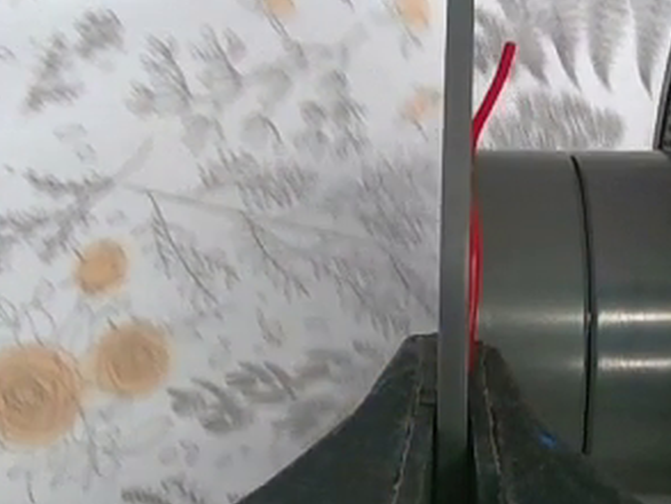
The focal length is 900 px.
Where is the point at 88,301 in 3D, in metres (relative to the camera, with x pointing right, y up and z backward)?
(-0.096, -0.020, -0.372)

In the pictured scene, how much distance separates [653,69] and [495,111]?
0.070 m

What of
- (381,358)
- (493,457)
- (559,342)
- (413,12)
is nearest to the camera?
(493,457)

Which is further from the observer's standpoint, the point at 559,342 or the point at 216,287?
the point at 216,287

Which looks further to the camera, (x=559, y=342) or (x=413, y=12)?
(x=413, y=12)

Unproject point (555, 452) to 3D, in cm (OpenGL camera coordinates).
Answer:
(2.3, -2.1, -9.4)

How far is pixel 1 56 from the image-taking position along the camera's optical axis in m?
0.396

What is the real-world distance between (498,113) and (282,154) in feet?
0.297

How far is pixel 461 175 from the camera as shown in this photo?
115mm

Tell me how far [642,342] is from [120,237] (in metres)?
0.255

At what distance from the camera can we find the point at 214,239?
1.220ft

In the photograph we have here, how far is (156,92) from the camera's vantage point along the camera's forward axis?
0.386 m

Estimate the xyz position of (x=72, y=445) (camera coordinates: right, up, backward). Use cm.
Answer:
(-10.0, -7.5, -36.2)

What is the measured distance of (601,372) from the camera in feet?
0.548

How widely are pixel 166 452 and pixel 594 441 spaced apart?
224 millimetres

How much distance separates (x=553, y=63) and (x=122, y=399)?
0.221m

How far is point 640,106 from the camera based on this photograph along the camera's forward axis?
36.4cm

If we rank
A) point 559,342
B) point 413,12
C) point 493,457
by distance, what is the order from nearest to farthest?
1. point 493,457
2. point 559,342
3. point 413,12

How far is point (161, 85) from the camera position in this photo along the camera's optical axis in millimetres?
386

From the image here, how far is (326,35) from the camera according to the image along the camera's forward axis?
0.383m

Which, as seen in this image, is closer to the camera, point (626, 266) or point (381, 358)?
point (626, 266)

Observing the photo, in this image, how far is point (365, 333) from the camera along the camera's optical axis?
0.359m

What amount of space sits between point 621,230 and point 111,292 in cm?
24.6
